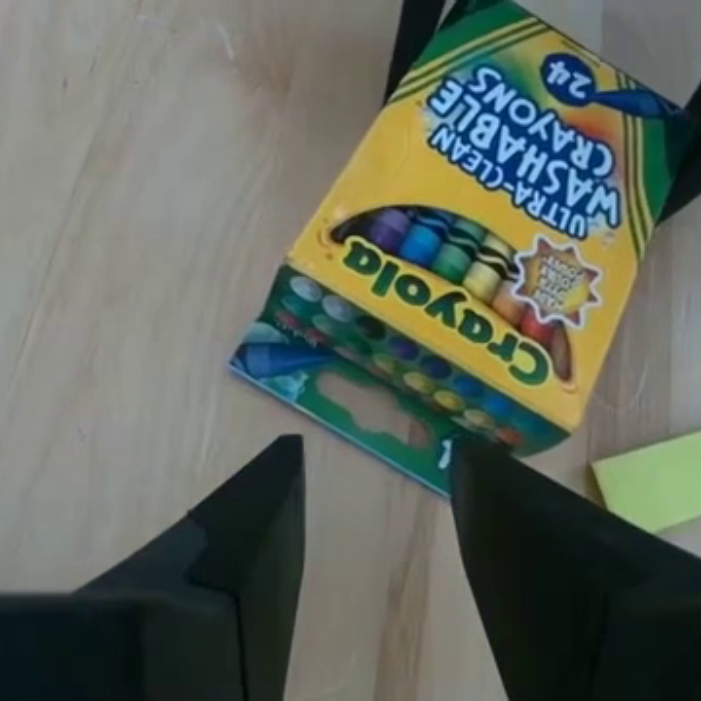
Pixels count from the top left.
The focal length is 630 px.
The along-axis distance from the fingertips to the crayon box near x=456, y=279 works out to 38 millimeters.
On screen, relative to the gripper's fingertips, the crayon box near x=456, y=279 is higher.
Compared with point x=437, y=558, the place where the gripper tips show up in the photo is higher.
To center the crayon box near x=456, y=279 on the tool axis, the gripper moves 19 millimeters right and 24 millimeters up.
